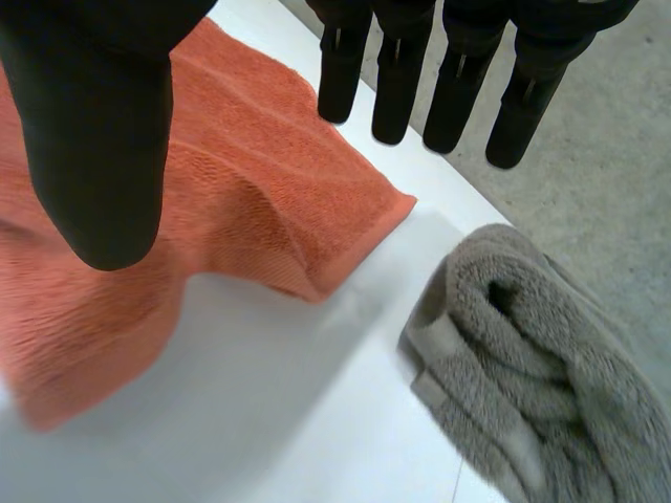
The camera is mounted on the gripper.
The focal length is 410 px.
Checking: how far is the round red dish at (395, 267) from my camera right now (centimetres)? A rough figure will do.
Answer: round red dish not visible
